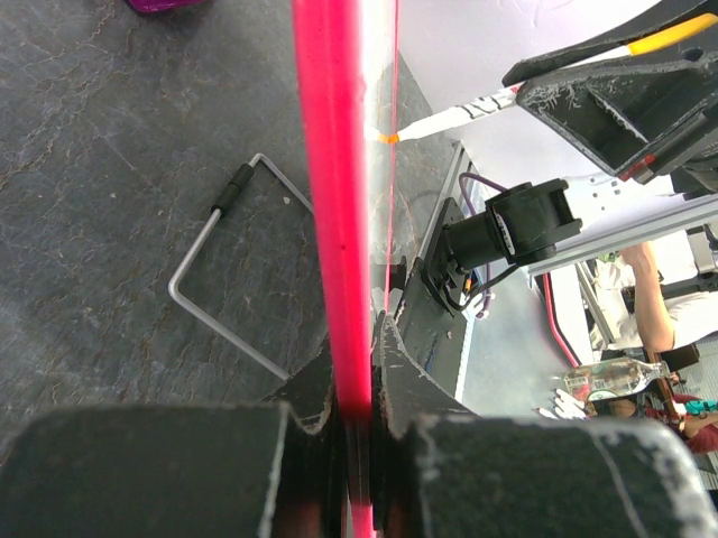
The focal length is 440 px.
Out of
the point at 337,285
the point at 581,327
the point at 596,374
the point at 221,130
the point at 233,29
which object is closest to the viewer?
the point at 337,285

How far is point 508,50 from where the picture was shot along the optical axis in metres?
0.677

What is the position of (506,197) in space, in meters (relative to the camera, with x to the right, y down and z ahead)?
(0.155, -0.080, 0.486)

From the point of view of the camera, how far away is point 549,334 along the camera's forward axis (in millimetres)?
863

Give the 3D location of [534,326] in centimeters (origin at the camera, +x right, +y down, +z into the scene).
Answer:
(30.7, 10.3, 79.9)

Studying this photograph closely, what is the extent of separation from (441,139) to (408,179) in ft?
0.664

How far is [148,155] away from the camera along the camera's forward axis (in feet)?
0.838

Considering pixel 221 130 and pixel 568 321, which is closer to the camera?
pixel 221 130

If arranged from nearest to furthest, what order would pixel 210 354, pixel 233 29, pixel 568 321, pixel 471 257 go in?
pixel 210 354 < pixel 233 29 < pixel 471 257 < pixel 568 321

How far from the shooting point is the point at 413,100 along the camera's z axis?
67.3 centimetres

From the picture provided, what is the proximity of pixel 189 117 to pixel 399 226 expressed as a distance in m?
0.260

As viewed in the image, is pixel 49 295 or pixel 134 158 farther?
pixel 134 158

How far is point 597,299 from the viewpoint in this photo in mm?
1416

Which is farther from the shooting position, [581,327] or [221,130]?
[581,327]

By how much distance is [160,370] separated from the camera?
0.221 meters

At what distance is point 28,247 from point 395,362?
0.181 m

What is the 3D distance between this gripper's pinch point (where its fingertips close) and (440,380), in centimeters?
32.4

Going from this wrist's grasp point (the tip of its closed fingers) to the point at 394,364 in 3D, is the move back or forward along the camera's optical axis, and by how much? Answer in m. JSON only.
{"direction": "back", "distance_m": 0.048}

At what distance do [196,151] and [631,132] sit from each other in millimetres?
260

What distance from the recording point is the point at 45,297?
0.190m

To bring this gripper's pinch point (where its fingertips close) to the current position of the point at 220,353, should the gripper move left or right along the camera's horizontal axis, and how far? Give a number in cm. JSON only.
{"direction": "left", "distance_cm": 8.1}

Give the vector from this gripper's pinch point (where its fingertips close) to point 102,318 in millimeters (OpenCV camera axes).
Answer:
(-122, 4, 57)

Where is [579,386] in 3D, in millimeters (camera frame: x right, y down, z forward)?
(397, 216, 812)

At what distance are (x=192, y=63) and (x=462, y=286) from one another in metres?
0.382

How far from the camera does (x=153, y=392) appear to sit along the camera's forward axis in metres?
0.214

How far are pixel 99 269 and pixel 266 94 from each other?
220mm

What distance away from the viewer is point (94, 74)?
243 mm
